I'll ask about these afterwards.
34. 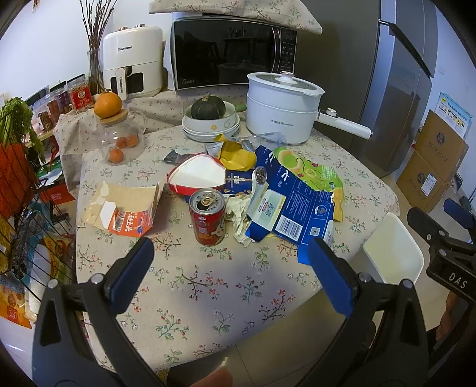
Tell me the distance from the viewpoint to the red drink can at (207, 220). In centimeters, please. I'd estimate 24 centimetres.
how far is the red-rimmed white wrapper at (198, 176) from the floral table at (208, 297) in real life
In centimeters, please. Looks like 23 centimetres.
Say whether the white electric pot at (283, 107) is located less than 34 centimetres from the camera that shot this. no
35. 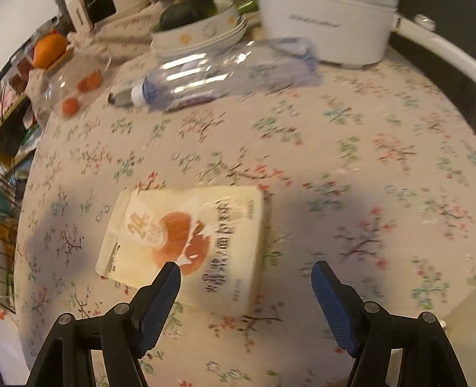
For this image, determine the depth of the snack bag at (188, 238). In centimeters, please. It's 16 centimetres away.
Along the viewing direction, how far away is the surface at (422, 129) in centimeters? The camera is 19 centimetres from the surface at (422, 129).
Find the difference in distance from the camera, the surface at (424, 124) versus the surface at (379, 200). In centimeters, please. That's about 3 centimetres.
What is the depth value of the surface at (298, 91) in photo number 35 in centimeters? 24 centimetres.
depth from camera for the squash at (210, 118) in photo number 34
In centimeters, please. I'd estimate 47 centimetres.
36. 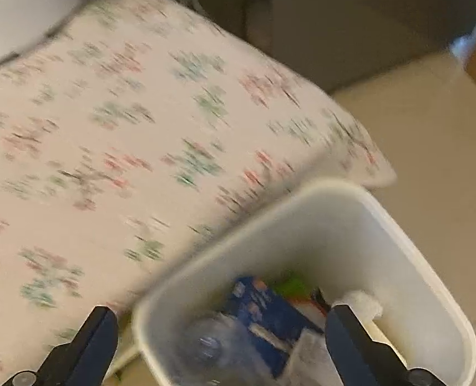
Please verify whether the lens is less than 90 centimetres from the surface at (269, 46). yes
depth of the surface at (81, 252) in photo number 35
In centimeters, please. Depth: 19 centimetres.
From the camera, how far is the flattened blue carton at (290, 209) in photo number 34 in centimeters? It's roughly 31 centimetres from the lens.
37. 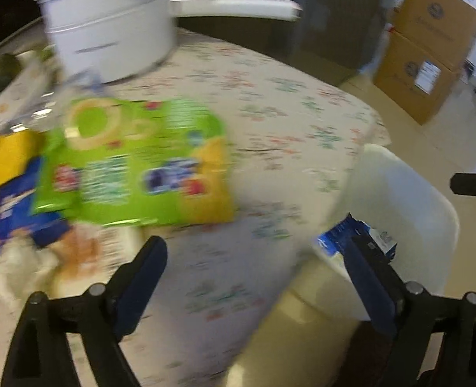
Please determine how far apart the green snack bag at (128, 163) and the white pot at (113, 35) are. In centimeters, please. Straight line: 20 centimetres.
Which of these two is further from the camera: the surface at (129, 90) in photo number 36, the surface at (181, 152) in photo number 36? Farther: the surface at (129, 90) in photo number 36
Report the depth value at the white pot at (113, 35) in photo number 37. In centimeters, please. 24 centimetres.
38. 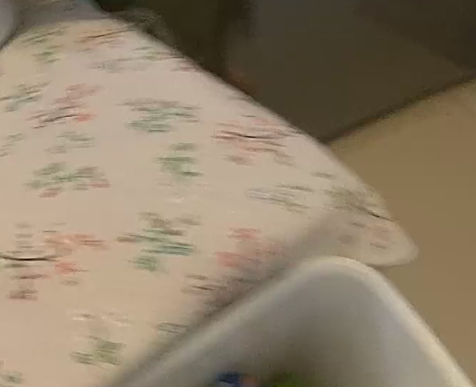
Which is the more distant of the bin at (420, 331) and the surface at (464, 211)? Probably the surface at (464, 211).
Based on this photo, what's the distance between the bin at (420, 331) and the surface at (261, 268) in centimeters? Estimated: 12 centimetres.
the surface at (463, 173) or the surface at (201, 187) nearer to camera The surface at (201, 187) is closest.
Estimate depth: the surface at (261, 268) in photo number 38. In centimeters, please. Depth: 25 centimetres.
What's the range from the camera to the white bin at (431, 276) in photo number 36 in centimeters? Estimated at 25 centimetres.
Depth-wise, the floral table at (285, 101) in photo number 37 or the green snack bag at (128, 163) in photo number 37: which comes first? It's the green snack bag.
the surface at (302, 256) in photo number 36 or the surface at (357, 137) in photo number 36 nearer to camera Looks like the surface at (357, 137) in photo number 36.
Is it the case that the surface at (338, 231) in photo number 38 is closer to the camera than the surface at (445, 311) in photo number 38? yes
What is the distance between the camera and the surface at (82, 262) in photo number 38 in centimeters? Looks like 24 centimetres.
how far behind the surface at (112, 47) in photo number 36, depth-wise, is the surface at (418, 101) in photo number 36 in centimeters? That's about 39 centimetres.
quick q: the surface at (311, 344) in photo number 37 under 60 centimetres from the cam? yes
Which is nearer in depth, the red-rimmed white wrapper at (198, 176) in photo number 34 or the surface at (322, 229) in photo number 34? It looks like the surface at (322, 229) in photo number 34 is nearer.
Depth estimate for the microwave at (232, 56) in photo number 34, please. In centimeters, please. Roughly 50 centimetres.
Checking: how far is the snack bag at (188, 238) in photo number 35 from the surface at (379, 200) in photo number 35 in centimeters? Estimated: 16 centimetres.
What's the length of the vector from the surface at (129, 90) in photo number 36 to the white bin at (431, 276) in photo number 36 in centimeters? About 30 centimetres, straight-line.
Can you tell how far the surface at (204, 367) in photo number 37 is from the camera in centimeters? Looks like 14 centimetres.
